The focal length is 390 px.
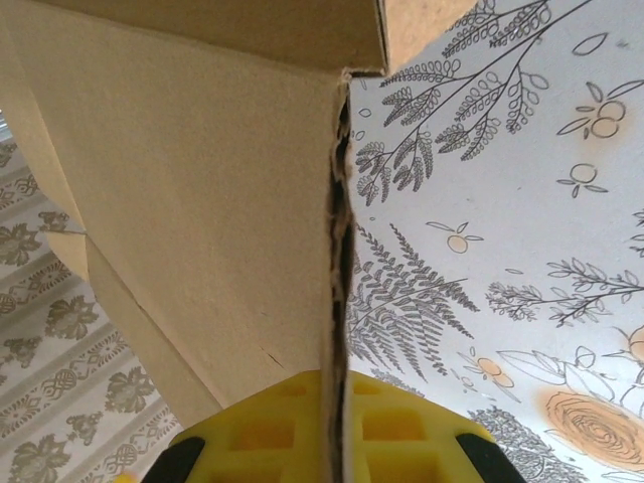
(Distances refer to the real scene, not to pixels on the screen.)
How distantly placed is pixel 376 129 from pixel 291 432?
10.4 centimetres

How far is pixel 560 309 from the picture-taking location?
0.128 metres

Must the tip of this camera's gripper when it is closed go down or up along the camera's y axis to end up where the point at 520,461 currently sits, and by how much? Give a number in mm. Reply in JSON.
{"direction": "down", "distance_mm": 79}

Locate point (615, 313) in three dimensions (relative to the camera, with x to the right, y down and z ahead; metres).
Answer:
(0.086, 0.021, 0.115)

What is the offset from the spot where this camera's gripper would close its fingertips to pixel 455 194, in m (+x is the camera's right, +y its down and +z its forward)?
(0.043, -0.051, 0.039)

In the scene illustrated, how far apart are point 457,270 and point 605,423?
0.077 metres

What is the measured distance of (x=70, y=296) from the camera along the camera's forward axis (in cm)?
59.6

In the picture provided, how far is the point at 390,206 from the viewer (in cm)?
15.9

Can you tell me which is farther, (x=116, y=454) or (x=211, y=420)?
(x=116, y=454)

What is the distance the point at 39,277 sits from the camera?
58.8cm

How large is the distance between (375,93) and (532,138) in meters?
0.052

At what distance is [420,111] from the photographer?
0.401 ft

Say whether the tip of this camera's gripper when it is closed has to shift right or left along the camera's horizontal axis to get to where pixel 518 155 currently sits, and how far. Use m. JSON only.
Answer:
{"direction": "right", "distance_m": 0.052}

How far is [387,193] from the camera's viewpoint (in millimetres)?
156

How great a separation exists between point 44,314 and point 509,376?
64.5 cm

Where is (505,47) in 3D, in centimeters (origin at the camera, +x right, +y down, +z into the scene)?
(4.4, -4.7, 9.4)

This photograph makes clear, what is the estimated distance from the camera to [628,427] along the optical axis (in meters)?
0.137

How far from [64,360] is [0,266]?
0.557 ft

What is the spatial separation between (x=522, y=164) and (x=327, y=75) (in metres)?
0.063

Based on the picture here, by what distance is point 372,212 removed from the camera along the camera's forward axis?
0.170 metres

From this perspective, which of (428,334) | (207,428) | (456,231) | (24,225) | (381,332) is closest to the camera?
(207,428)

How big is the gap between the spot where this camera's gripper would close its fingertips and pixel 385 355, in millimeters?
159

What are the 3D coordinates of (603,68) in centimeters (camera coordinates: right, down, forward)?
(6.0, -3.7, 8.3)

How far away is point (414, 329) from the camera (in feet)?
0.663

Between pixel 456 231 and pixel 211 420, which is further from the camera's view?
pixel 456 231

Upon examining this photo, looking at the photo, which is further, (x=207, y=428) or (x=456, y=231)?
(x=456, y=231)

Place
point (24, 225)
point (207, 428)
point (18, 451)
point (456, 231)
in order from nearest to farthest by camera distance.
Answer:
point (207, 428) → point (456, 231) → point (18, 451) → point (24, 225)
